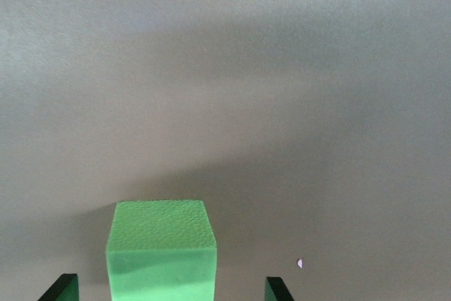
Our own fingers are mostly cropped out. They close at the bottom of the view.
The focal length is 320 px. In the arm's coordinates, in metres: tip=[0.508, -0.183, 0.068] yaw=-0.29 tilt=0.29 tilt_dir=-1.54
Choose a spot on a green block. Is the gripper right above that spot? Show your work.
Green block: pixel (161, 247)
Spot straight below the gripper: (171, 274)
Gap right in the picture: about -0.005 m
Gap up in the picture: about 0.016 m
Picture right, in the arm's axes = (cos(yaw), sin(yaw)) = (cos(-0.29), sin(-0.29)) = (0.958, -0.286)
Picture up, in the arm's axes = (-sin(yaw), cos(yaw)) = (0.286, 0.958)
Move = gap right * picture right + gap up * picture up = -0.005 * (0.958, -0.286) + 0.016 * (0.286, 0.958) = (0.000, 0.017) m
Goal = tip + move = (0.508, -0.183) + (0.000, 0.017) = (0.508, -0.166) m
Distance to move = sqrt(0.000^2 + 0.017^2) = 0.017 m
Lined up (within 0.02 m)? 0.017 < 0.02, so yes
